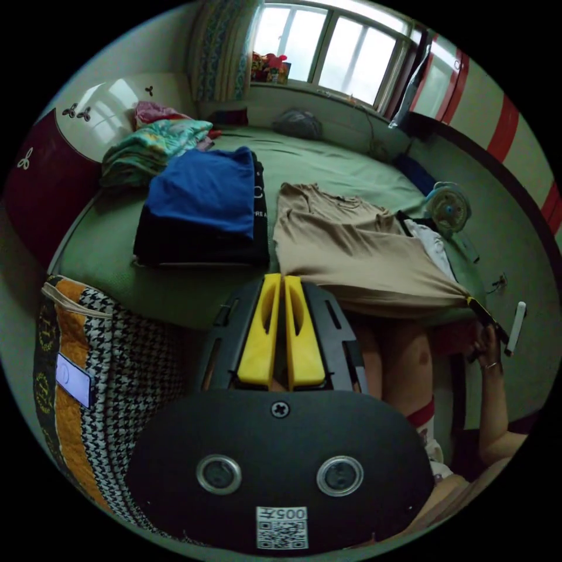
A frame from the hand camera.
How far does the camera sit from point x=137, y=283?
33.4 cm
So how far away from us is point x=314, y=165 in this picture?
79.9 cm
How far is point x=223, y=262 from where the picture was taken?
38.2 cm
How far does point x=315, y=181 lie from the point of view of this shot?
67.7 cm
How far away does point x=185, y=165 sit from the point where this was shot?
32.3 cm
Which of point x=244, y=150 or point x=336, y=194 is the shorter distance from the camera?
point x=244, y=150
